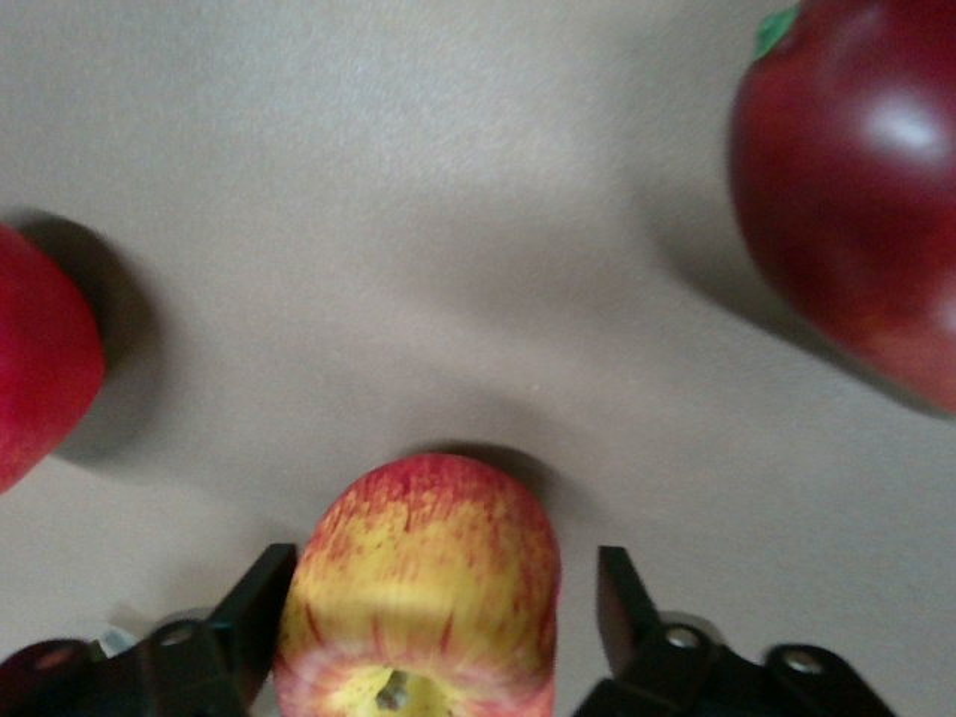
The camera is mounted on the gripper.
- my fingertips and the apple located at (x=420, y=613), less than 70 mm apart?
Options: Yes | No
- Yes
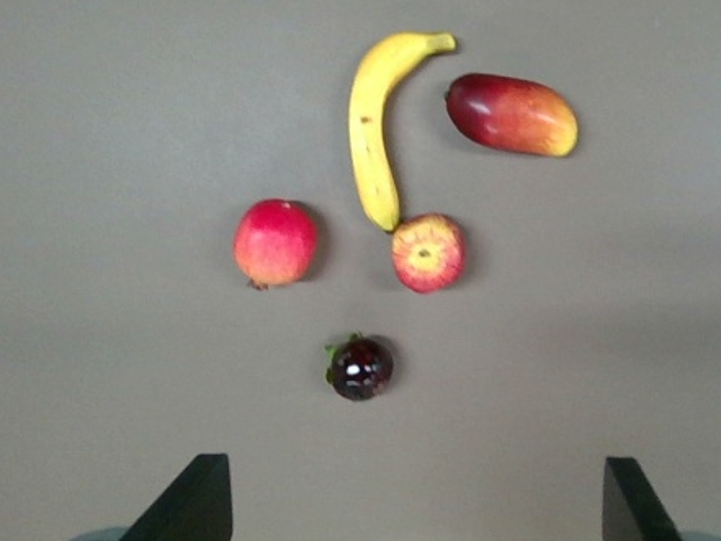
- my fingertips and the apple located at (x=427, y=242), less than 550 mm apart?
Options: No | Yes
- Yes
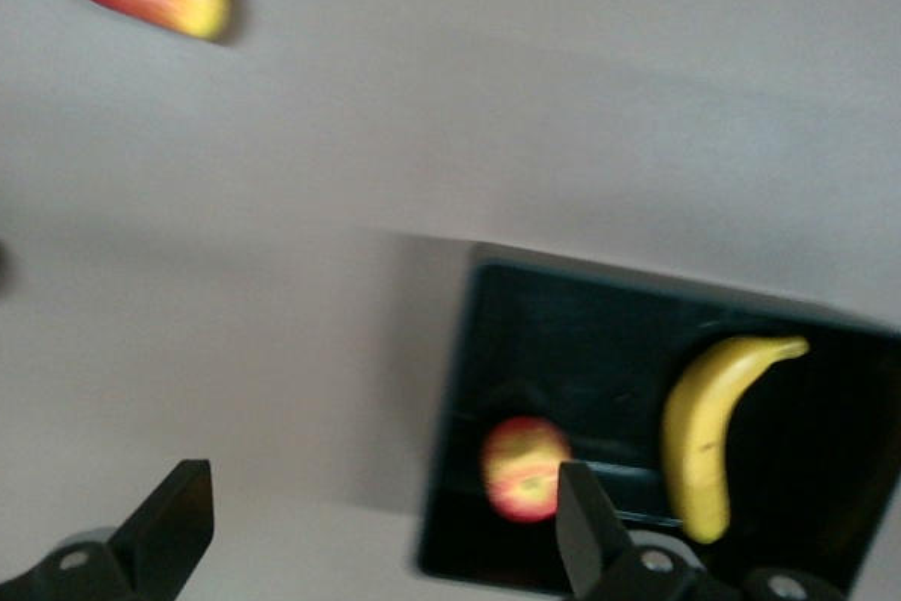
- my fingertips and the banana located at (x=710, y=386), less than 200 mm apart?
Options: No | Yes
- No
